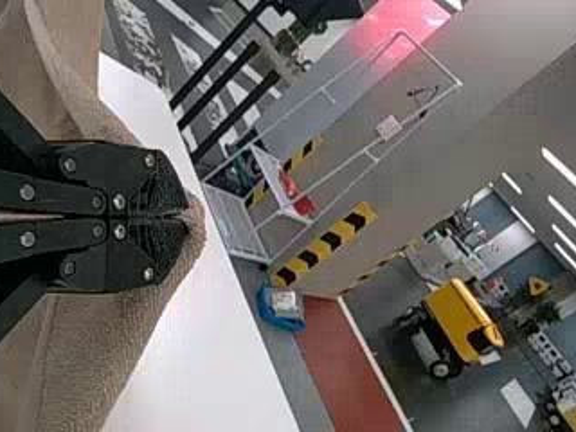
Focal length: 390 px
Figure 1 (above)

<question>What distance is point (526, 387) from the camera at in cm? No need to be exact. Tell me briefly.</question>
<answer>The camera is separated from point (526, 387) by 702 cm.</answer>
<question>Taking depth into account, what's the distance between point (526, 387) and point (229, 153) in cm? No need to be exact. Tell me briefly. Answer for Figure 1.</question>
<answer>As the crow flies, point (526, 387) to point (229, 153) is 734 cm.</answer>
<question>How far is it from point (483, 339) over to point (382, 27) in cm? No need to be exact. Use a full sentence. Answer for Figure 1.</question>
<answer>The segment joining point (483, 339) and point (382, 27) has a length of 281 cm.</answer>
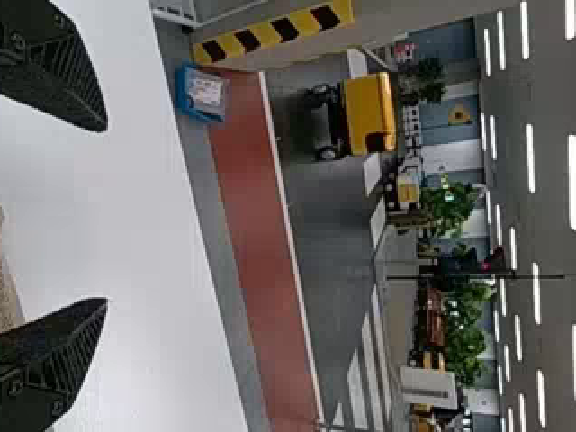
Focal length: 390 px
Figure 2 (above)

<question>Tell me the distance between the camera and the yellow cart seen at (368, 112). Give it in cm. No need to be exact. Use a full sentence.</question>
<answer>The depth of the yellow cart seen at (368, 112) is 368 cm.</answer>
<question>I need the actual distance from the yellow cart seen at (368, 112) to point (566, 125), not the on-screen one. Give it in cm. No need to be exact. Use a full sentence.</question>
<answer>In the real scene, the yellow cart seen at (368, 112) and point (566, 125) are separated by 347 cm, point to point.</answer>
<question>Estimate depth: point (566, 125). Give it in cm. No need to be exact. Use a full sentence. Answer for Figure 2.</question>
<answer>Relative to the camera, point (566, 125) sits at a depth of 548 cm.</answer>
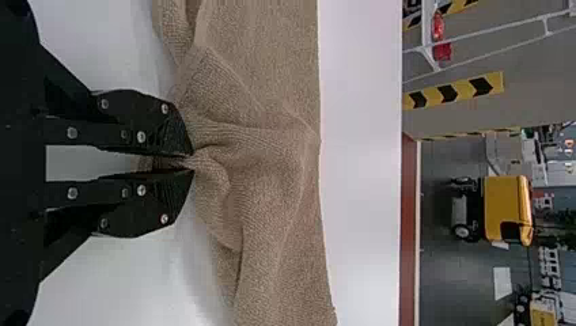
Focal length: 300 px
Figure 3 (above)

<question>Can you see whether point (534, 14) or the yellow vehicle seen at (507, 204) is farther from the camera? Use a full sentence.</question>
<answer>Comparing how far point (534, 14) and the yellow vehicle seen at (507, 204) are from the camera, the farther is the yellow vehicle seen at (507, 204).</answer>
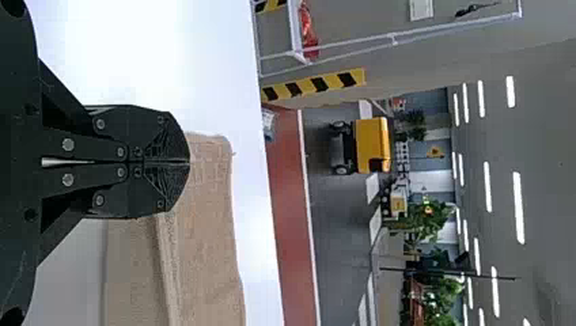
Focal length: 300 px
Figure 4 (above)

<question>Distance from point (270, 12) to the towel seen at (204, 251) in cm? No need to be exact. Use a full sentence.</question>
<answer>The 3D distance between the towel seen at (204, 251) and point (270, 12) comes to 208 cm.</answer>
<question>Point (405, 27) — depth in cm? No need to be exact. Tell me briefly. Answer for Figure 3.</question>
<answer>The scene depth at point (405, 27) is 222 cm.</answer>
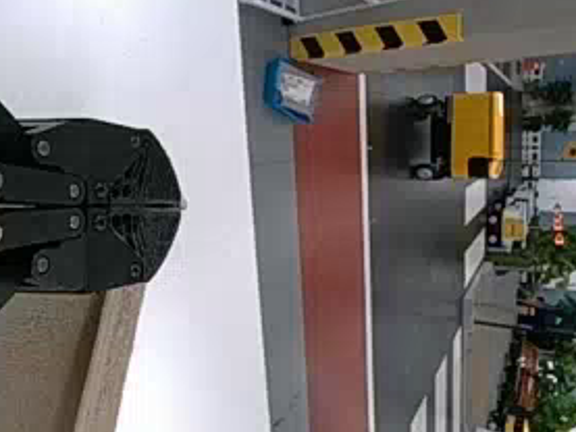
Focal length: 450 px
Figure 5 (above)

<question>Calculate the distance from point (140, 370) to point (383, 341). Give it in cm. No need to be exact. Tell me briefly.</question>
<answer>The estimated distance from point (383, 341) to point (140, 370) is 330 cm.</answer>
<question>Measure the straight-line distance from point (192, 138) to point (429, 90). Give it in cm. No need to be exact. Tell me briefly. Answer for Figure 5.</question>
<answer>The Euclidean distance from point (192, 138) to point (429, 90) measures 438 cm.</answer>
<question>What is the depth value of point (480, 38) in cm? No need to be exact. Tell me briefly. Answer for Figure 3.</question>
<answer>Measured from the camera, point (480, 38) is 185 cm away.</answer>
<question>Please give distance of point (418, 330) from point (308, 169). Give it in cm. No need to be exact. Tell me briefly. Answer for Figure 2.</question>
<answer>Point (418, 330) and point (308, 169) sit about 845 cm from each other.</answer>
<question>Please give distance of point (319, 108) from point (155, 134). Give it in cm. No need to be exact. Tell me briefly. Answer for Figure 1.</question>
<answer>Going straight from point (319, 108) to point (155, 134) covers 194 cm.</answer>
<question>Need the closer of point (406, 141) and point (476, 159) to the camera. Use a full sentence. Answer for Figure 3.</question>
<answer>Of the two, point (406, 141) and point (476, 159), the one nearest the camera is point (406, 141).</answer>
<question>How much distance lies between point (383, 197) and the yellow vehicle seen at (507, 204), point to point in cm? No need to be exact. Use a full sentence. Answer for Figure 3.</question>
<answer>In the real scene, point (383, 197) and the yellow vehicle seen at (507, 204) are separated by 355 cm, point to point.</answer>
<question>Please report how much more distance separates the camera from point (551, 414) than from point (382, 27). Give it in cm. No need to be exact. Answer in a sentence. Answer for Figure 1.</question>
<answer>The depth of point (551, 414) minus the depth of point (382, 27) comes out to 431 cm.</answer>
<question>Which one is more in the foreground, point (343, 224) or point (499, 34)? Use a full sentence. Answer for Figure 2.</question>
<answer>Weighing point (343, 224) against point (499, 34) for camera distance, the nearer is point (343, 224).</answer>
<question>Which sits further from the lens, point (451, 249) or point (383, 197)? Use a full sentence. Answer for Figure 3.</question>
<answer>Of point (383, 197) and point (451, 249), the one with the larger depth is point (451, 249).</answer>
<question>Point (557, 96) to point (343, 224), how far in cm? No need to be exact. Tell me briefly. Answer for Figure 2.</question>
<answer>As the crow flies, point (557, 96) to point (343, 224) is 363 cm.</answer>
